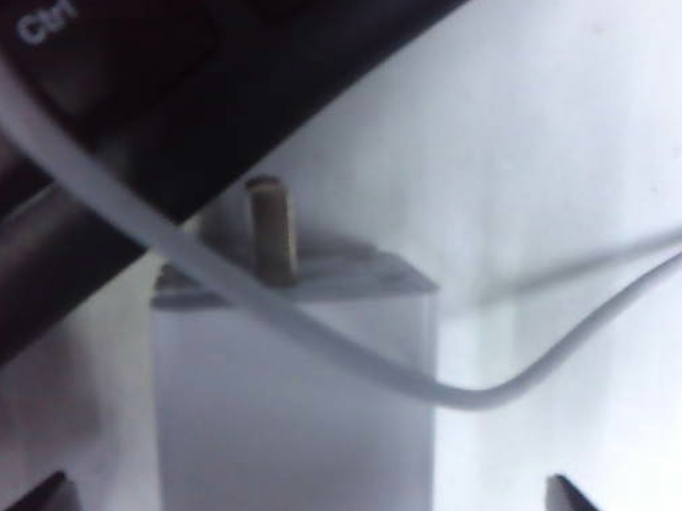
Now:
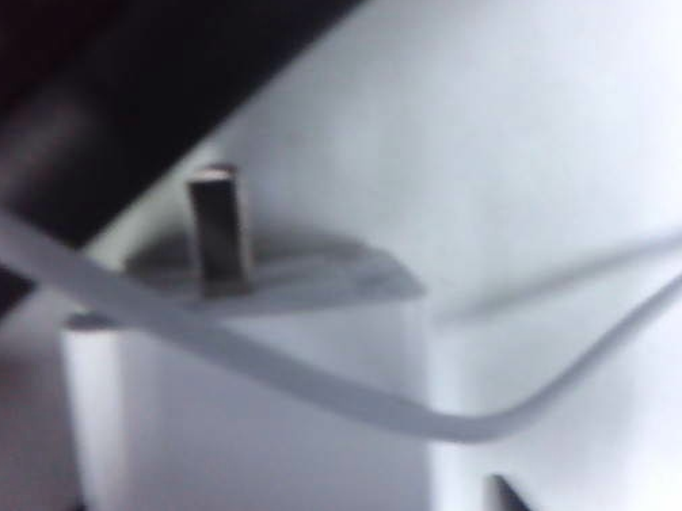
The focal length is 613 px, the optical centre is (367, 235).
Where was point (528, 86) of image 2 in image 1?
[520, 117]
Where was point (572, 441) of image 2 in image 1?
[549, 416]
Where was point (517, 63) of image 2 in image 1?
[512, 97]
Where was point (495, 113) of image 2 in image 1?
[493, 138]
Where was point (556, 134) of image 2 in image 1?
[542, 157]
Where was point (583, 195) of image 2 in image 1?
[563, 208]
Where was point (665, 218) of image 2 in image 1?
[628, 229]
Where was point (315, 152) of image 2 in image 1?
[344, 169]
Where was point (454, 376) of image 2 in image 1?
[453, 359]
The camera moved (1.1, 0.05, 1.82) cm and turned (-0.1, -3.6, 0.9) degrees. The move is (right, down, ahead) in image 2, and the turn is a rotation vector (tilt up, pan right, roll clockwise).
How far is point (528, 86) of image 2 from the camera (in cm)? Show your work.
Match in image 1: (520, 117)
Lens distortion: small
Without the rotation = (520, 117) rotated by (0.1, 3.6, -0.9) degrees = (560, 111)
Parallax in x = 560 − 528 = 32 px
Pixels from centre = 560 − 367 = 193 px
Depth = (focal length × move right − pixels from centre × move ahead) ÷ parallax = (613 × 1.1 − 193 × 1.82) ÷ 32 = (674.3 − 351.26) ÷ 32 = 323.04 ÷ 32 = 10.1 cm
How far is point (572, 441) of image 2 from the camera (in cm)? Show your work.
Match in image 1: (549, 416)
Lens distortion: small
Without the rotation = (549, 416) rotated by (0.1, 3.6, -0.9) degrees = (595, 415)
Parallax in y = 415 − 441 = -26 px
Pixels from centre = 415 − 235 = 180 px
Depth = (focal length × move down − pixels from centre × move ahead) ÷ parallax = (613 × 0.05 − 180 × 1.82) ÷ (-26) = (30.65 − 327.6) ÷ (-26) = -296.95 ÷ (-26) = 11.4 cm
